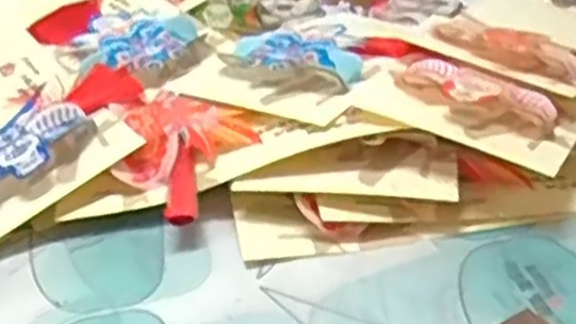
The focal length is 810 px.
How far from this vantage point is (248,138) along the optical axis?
0.676m

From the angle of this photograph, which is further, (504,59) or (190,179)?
(504,59)

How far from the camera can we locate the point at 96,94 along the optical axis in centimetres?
76.3

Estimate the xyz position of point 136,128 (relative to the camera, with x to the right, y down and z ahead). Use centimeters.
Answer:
(-13.2, -2.9, 70.5)

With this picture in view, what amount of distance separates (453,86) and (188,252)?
9.87 inches

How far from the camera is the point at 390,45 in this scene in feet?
2.489

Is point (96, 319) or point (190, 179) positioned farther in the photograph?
point (190, 179)

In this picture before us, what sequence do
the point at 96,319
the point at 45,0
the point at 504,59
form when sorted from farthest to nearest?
the point at 45,0 > the point at 504,59 > the point at 96,319

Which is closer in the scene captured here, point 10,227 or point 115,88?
point 10,227

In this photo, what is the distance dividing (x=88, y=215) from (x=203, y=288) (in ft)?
0.425

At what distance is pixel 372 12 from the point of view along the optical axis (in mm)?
1008

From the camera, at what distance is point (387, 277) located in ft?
1.900

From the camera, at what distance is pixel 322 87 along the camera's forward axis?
715 mm

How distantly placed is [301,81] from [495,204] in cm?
19.9

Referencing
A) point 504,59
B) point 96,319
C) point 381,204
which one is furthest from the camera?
point 504,59

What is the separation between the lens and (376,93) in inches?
27.46

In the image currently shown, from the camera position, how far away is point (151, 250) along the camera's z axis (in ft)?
2.075

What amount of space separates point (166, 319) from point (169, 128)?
0.187 metres

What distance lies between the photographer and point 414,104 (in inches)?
26.53

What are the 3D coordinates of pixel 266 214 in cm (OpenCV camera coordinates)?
(-1.7, 4.2, 64.7)

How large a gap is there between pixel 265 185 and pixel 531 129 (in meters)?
0.216

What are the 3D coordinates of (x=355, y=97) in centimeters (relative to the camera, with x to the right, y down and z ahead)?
(5.8, -5.5, 69.9)

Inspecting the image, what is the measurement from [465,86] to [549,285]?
17.9 centimetres
